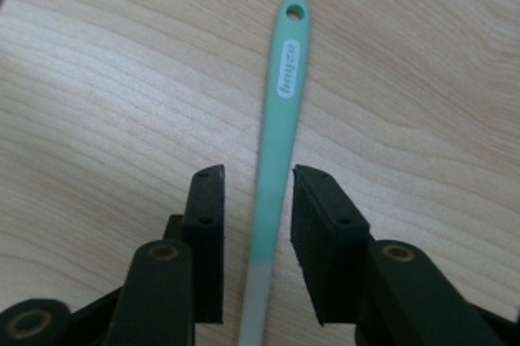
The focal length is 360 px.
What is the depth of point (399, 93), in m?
0.152
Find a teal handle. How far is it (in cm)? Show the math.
Location: (282, 95)
Opposite edges: (261, 127), (296, 132)
Span in pixels = √((296 - 261)² + (132 - 127)²) = 35 px
Real span ≈ 1.4 cm
Depth = focal length · real span / span in pixels = 360 · 1.4 / 35 = 14.4 cm
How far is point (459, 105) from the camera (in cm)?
15.3
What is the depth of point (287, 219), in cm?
14.5
